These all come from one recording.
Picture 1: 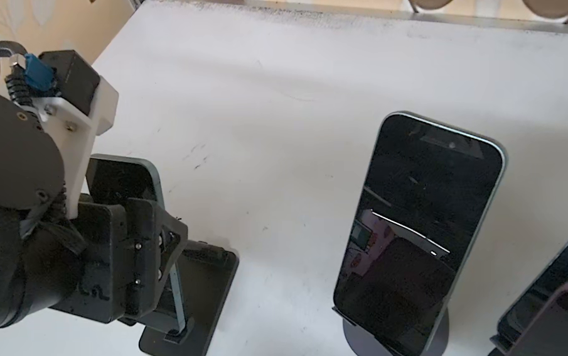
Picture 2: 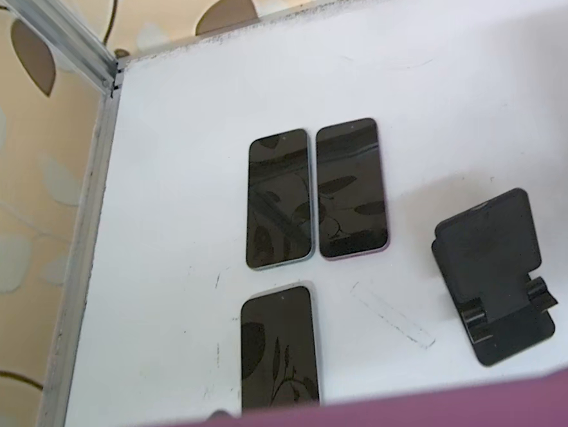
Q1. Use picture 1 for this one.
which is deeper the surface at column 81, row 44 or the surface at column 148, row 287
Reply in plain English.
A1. My answer is the surface at column 81, row 44.

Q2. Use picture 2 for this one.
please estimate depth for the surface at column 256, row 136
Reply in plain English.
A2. That's 53.3cm.

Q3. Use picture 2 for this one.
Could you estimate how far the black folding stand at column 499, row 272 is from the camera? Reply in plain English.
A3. About 28.4cm from the camera.

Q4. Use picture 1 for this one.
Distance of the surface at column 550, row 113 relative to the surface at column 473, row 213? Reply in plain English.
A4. Looks like 24.7cm.

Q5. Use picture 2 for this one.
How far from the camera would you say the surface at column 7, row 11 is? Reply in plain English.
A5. The surface at column 7, row 11 sits about 59.0cm away.

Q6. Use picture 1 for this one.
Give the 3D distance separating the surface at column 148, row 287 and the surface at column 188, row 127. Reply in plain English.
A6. roughly 32.6cm

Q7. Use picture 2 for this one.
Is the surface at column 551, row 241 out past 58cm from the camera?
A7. no

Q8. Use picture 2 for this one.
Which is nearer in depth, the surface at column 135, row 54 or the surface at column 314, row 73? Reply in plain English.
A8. The surface at column 314, row 73 is closer to the camera.

